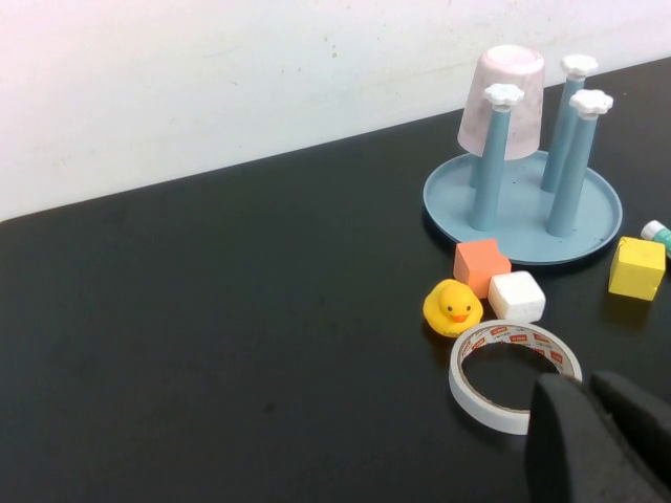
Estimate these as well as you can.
Order the spot at [620, 100] and the stand seen at [522, 204] by distance to the camera: which is closest?
=> the stand seen at [522, 204]
Which one is more in the foreground, the spot at [199, 244] or the spot at [291, 347]?
=> the spot at [291, 347]
Camera-wise, the spot at [23, 473] or the spot at [95, 183], which is closer?
=> the spot at [23, 473]
Say whether the spot at [637, 189] is located less than 40 cm from the camera that shot this. Write 1 for yes and 0 for no.
=> 0
How far does the spot at [213, 245] lie from the point of view of this shot? Measure in centimetres.
=> 60.2 cm
